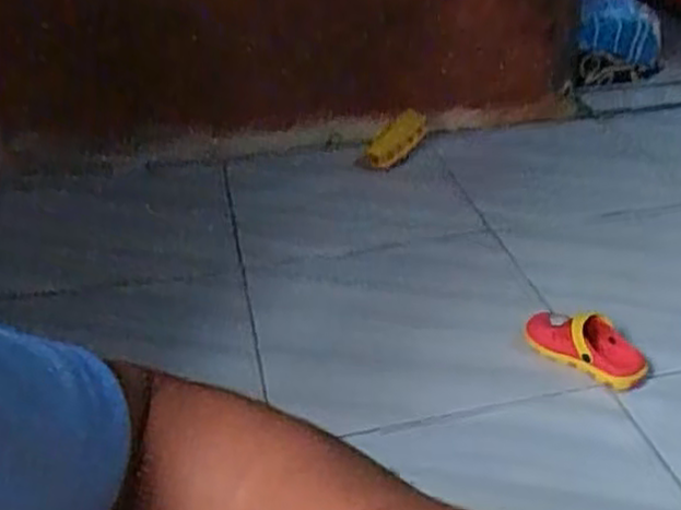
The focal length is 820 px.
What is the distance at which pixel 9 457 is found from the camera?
30.2 cm

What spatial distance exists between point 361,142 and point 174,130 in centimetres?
34.6

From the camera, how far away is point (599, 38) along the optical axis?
58.57 inches

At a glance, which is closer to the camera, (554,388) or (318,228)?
(554,388)

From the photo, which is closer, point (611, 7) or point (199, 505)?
point (199, 505)

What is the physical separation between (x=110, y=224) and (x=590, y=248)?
0.807 meters

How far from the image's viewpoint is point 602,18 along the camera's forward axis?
4.753 feet

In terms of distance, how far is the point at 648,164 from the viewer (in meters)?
1.482

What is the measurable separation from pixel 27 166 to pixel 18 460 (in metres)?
1.342

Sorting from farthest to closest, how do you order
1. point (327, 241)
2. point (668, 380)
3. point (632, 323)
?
point (327, 241), point (632, 323), point (668, 380)

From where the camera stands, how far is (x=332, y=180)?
1.476 m

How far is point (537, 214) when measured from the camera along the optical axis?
1389mm

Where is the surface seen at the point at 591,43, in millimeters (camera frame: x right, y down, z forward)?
(471, -398, 1500)

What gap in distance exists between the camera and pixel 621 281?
1.225 m

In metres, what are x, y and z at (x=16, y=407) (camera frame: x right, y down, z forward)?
(-0.116, 0.055, 0.308)

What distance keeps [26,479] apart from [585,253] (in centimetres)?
113.4

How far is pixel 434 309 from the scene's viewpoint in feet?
3.813

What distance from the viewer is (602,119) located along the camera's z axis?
5.153 feet

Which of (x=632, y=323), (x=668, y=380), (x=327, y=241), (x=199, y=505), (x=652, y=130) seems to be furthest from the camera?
(x=652, y=130)

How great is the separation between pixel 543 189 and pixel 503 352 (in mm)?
468

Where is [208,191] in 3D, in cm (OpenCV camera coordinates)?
(-23.1, -11.2, 147.7)

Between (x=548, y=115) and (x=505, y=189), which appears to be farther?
(x=548, y=115)

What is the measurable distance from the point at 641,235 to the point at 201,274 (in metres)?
0.720
